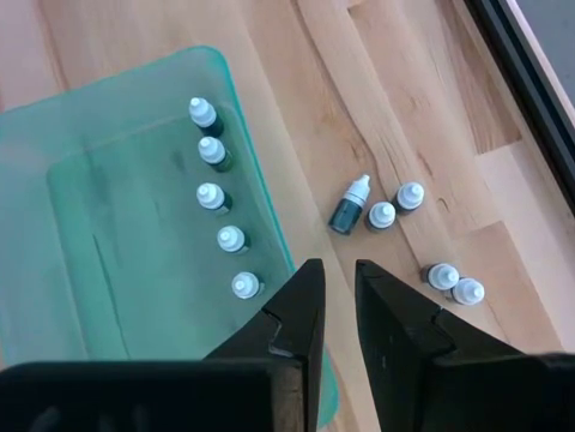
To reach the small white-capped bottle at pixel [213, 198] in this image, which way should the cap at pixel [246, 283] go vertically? up
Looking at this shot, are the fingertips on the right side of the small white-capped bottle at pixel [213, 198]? Yes.
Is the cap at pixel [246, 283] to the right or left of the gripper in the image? left
